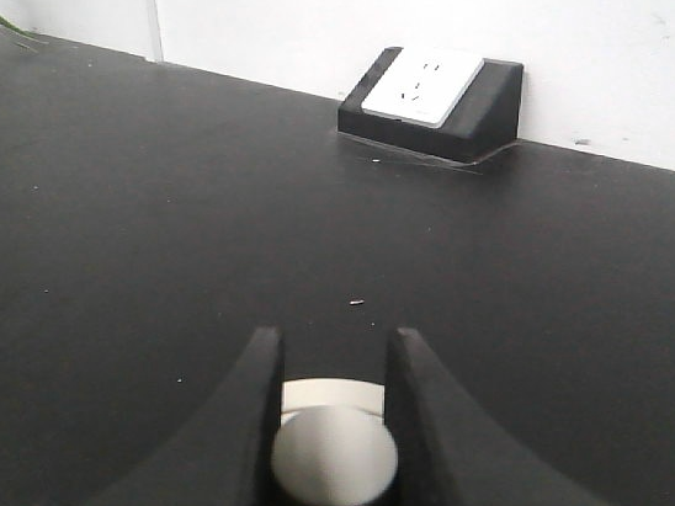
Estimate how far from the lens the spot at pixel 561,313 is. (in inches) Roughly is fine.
It's 13 in away.
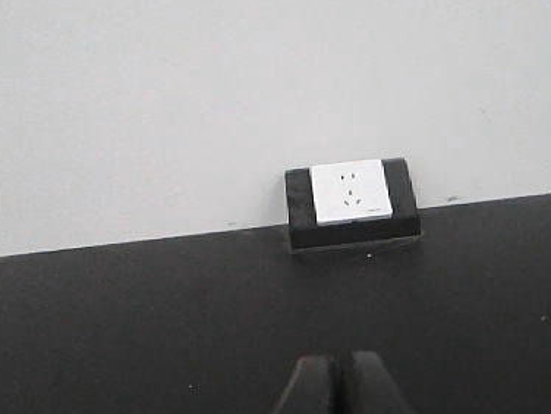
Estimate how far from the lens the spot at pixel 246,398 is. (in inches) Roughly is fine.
It's 21 in away.
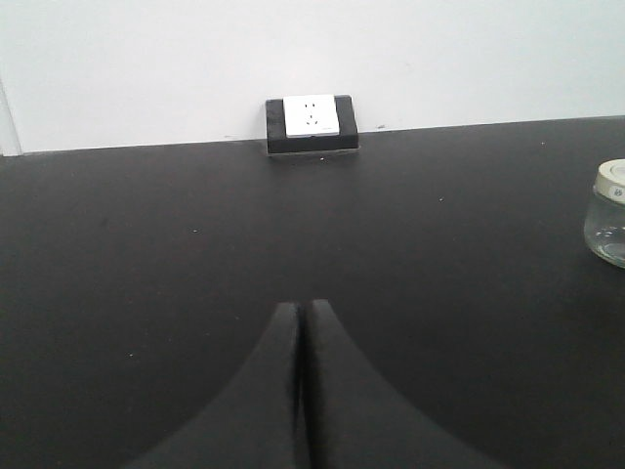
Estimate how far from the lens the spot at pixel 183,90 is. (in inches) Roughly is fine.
It's 31 in away.
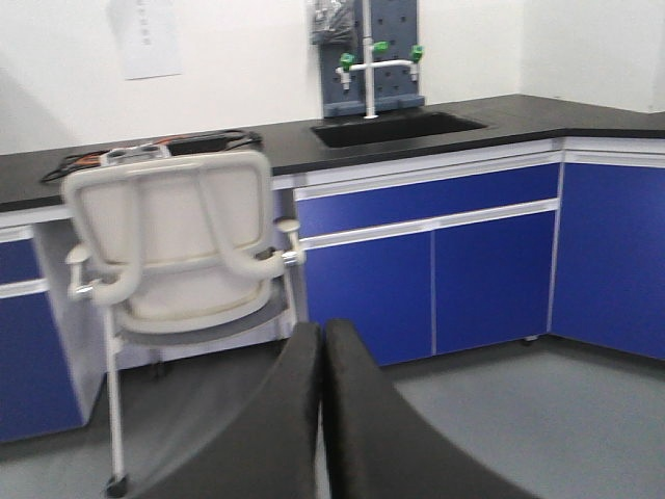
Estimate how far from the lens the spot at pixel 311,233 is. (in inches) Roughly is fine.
It's 55 in away.
